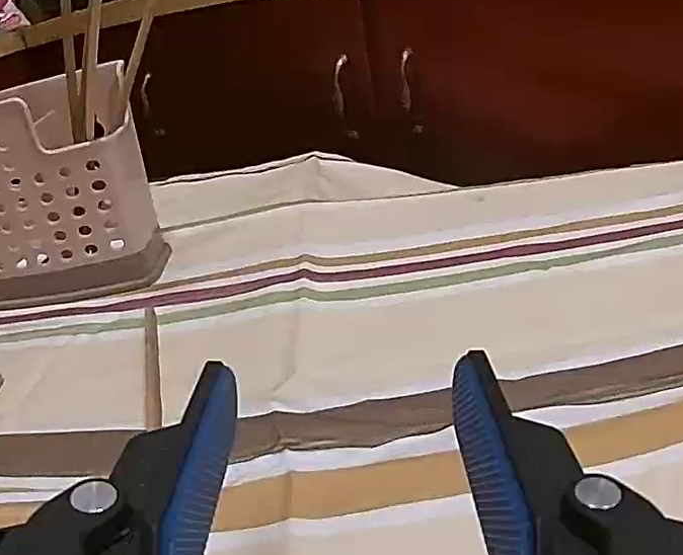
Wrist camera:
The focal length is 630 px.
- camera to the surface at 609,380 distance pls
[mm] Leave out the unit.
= 259
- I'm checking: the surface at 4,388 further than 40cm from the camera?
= No.
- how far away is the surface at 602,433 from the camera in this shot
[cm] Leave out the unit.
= 23.3
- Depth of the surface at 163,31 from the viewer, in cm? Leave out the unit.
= 82.2
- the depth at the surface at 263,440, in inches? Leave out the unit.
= 10.4
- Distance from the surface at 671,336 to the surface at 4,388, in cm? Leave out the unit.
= 36.2
